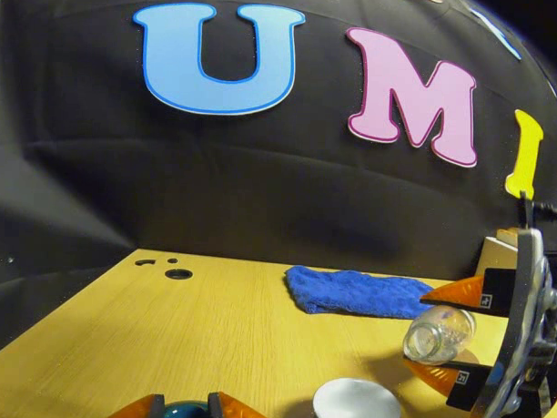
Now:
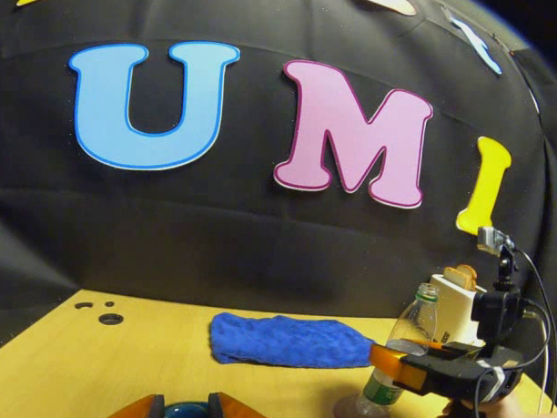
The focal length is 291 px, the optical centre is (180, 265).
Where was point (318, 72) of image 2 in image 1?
[376, 38]
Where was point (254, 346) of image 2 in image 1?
[340, 295]
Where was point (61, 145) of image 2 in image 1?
[127, 95]
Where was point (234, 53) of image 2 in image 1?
[299, 16]
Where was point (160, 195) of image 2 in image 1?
[235, 143]
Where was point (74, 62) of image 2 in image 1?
[138, 17]
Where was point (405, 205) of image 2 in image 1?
[463, 163]
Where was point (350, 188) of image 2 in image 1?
[416, 142]
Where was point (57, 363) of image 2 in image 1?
[133, 317]
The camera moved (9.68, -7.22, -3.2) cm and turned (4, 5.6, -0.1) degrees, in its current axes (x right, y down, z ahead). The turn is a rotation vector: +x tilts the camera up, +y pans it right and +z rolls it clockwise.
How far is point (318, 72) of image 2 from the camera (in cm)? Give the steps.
In image 1: (376, 38)
Lens distortion: too large to triangulate
Estimated depth ≈ 41.3 cm
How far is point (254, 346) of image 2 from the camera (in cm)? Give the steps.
In image 1: (340, 295)
Lens distortion: too large to triangulate
Estimated depth ≈ 48.9 cm
